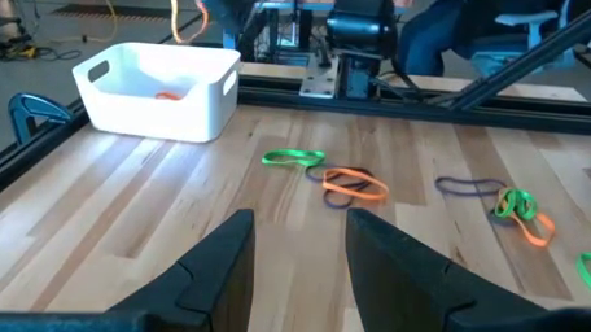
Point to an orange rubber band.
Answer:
[179, 9]

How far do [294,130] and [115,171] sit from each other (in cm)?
23.3

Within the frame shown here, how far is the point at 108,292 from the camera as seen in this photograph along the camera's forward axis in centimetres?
32.2

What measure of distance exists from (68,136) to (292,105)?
309mm

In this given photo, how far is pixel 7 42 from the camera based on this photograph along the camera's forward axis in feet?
11.340

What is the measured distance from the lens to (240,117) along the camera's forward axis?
58.9 centimetres

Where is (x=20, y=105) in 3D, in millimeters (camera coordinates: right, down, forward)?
(-361, -79, 522)

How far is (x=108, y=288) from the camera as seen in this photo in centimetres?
32.6

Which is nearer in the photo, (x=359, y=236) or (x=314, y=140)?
(x=359, y=236)

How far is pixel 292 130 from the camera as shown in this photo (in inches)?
22.24

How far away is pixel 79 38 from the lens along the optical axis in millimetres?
3592

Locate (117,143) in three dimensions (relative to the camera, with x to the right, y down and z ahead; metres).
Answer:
(-0.225, -0.029, 0.515)

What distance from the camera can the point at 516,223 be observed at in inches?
16.52

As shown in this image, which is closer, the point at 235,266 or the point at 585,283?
the point at 235,266

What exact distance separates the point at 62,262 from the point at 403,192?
33.6 centimetres

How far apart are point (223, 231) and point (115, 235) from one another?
0.328 meters

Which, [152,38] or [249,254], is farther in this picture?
[152,38]

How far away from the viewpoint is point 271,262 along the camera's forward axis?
0.359 metres
